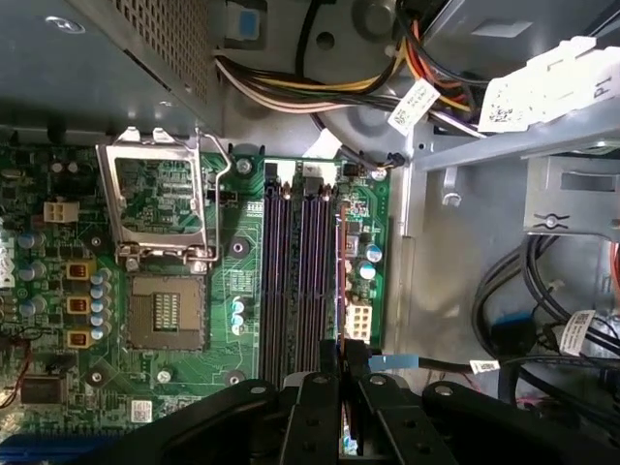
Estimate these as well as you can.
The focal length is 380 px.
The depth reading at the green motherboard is 0.21 m.
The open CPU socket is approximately 0.04 m in width.
